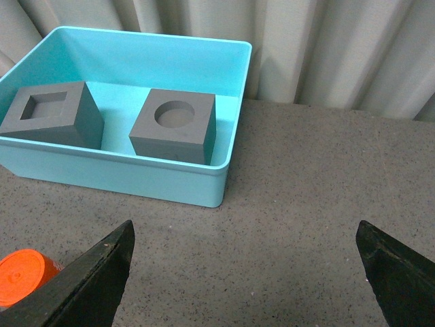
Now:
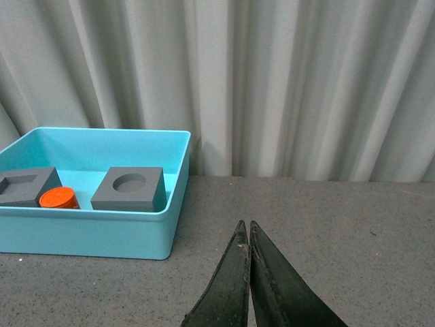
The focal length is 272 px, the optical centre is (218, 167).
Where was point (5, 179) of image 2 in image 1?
[32, 98]
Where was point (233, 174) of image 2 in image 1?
[296, 101]
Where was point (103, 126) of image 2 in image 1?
[139, 28]
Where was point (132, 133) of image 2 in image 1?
[175, 41]
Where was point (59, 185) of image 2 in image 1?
[93, 105]
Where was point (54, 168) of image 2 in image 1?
[84, 84]
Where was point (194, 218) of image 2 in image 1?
[249, 157]
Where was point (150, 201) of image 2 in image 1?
[201, 145]
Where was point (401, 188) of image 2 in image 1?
out of view
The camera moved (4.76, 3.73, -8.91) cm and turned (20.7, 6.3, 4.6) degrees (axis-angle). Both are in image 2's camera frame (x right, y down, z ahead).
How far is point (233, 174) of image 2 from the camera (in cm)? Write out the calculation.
In image 1: (296, 101)
Lens distortion: small
With the camera's turn undone = (296, 101) rotated by (-20.7, -6.3, -4.6) degrees = (261, 196)
Parallax in x = 261 - 233 = 28 px
Pixels from centre = 261 - 218 = 43 px
Depth = (focal length · move right - pixels from centre · move ahead) / parallax = (272 · 4.76 - 43 · (-8.91)) / 28 = (1294.72 - (-383.13)) / 28 = 1677.85 / 28 = 59.9 cm
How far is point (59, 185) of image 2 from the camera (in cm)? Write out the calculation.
In image 1: (93, 105)
Lens distortion: small
With the camera's turn undone = (93, 105) rotated by (-20.7, -6.3, -4.6) degrees = (55, 216)
Parallax in y = 216 - 185 = 31 px
Pixels from centre = 216 - 167 = 49 px
Depth = (focal length · move down - pixels from centre · move ahead) / parallax = (272 · 3.73 - 49 · (-8.91)) / 31 = (1014.56 - (-436.59)) / 31 = 1451.15 / 31 = 46.8 cm
